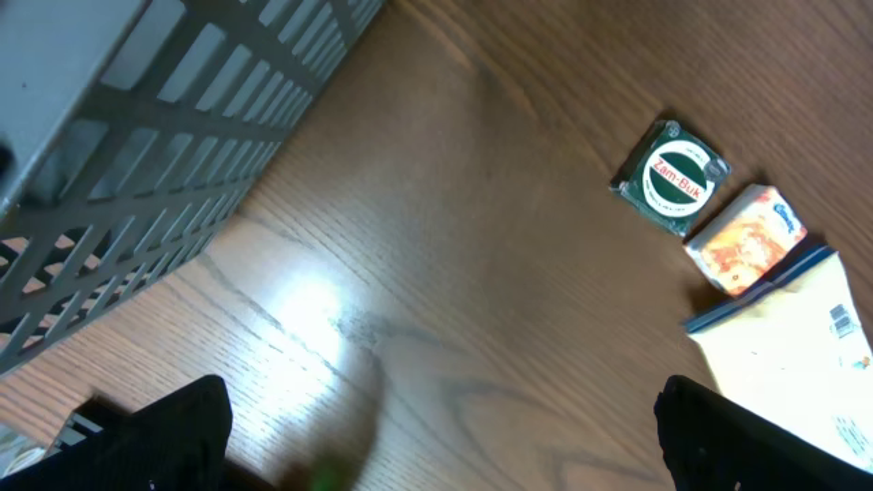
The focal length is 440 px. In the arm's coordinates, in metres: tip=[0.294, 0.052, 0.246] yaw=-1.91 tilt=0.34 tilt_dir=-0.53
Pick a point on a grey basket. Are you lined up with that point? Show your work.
Grey basket: at (141, 145)
Going straight down, the gripper lands at: (416, 249)
Gap right in the picture ~ -0.092 m
Gap up in the picture ~ 0.059 m
Picture right, in the arm's axes = (cos(yaw), sin(yaw)) = (cos(-1.91), sin(-1.91)) = (-0.333, -0.943)
Picture up, in the arm's axes = (-sin(yaw), cos(yaw)) = (0.943, -0.333)
Move = gap right * picture right + gap up * picture up = -0.092 * (-0.333, -0.943) + 0.059 * (0.943, -0.333) = (0.086, 0.067) m
Target = tip + move = (0.294, 0.052) + (0.086, 0.067) = (0.380, 0.119) m
Length of the move = sqrt(0.086**2 + 0.067**2) = 0.109 m
Lined up (within 0.02 m)? 0.109 >= 0.02, so no
